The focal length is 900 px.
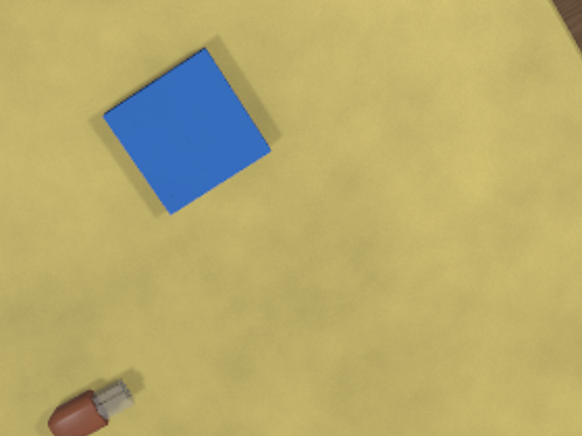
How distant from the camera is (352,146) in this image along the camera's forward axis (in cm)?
39.0

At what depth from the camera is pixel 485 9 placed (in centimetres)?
38.1

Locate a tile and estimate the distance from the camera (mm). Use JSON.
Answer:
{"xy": [188, 131], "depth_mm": 371}

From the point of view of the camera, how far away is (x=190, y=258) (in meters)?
0.396

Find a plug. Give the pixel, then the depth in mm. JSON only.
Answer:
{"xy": [90, 412], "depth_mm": 398}

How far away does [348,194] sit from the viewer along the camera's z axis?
0.396 metres

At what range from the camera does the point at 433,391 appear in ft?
1.396

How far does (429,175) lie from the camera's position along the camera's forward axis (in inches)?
15.65

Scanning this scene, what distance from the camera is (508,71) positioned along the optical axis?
38.9 centimetres

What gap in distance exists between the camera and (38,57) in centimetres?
36.6
